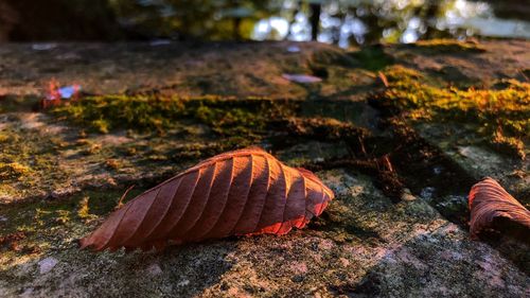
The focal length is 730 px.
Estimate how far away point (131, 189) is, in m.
0.38
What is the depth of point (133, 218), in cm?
33.1
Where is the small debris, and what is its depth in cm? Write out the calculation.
Location: (301, 79)
Edges: (282, 76), (321, 80)
Apparent size = √((321 - 282)² + (80 - 76)²) = 39 px
Physical size ≈ 2.7 cm
Distance = focal length · physical size / apparent size = 730 · 2.7 / 39 = 50.5 cm
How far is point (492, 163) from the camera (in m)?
0.39
